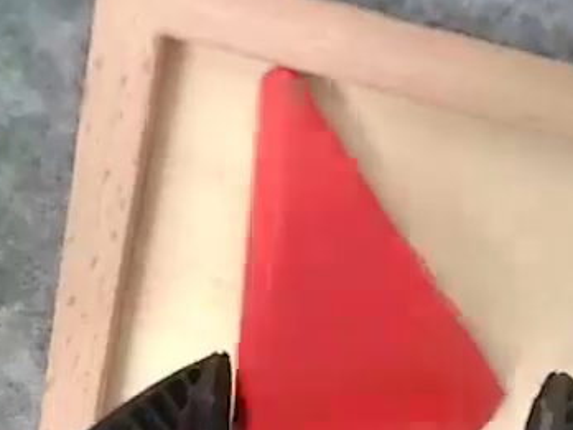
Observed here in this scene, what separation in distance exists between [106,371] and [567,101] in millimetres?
86

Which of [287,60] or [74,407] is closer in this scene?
[287,60]

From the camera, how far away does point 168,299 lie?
0.415 feet

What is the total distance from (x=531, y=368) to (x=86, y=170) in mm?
83

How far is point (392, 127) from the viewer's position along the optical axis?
11.8cm

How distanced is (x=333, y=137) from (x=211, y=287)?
33 mm

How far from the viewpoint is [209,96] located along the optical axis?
116mm

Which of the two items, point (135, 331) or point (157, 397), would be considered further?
point (135, 331)

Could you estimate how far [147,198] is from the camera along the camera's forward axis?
12.1 cm

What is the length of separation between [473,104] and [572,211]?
27 millimetres

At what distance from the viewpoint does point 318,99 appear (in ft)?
0.385

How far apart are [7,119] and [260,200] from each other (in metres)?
0.043

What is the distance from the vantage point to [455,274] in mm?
126

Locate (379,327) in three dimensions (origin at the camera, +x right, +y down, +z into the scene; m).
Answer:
(0.015, 0.018, 0.121)

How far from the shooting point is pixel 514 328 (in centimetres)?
12.9

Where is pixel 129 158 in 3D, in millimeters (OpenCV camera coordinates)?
(-24, -9, 116)

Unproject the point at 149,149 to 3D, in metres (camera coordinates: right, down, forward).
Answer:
(-0.022, -0.010, 0.118)

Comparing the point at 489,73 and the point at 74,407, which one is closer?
the point at 489,73

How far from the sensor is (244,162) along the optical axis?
11.9 centimetres

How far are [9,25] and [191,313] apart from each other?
0.054 meters

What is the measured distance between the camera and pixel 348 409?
121mm
